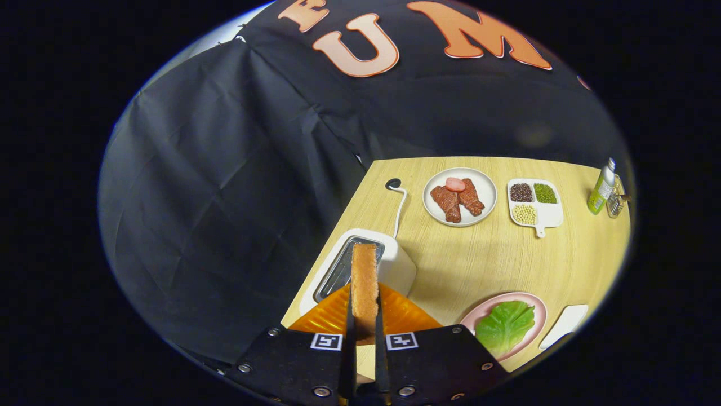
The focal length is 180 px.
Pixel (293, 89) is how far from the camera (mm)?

633 mm

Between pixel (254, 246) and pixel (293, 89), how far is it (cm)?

84.2 cm

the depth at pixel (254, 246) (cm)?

69.8 cm

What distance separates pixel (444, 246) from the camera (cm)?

40.5 cm

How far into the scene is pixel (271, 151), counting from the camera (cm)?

72.0 cm

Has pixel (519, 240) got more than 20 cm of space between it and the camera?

yes

